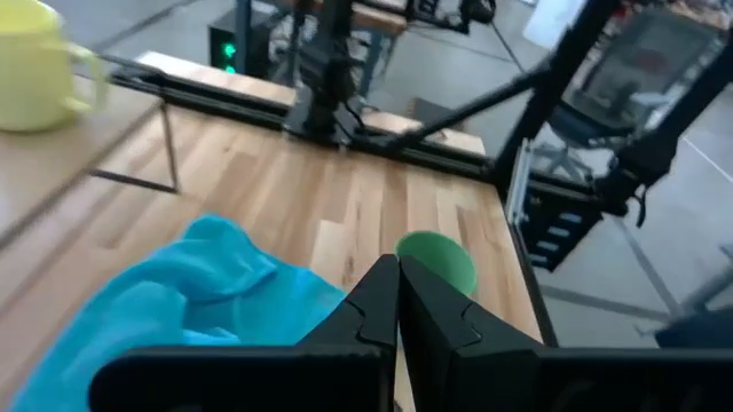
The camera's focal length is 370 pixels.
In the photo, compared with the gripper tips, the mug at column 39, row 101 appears higher.
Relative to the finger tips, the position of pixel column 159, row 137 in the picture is higher.
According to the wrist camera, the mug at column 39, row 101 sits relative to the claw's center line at 0.035 metres up.
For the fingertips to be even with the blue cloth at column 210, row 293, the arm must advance 0.235 metres.
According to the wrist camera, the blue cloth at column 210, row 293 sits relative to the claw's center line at 0.159 metres down.
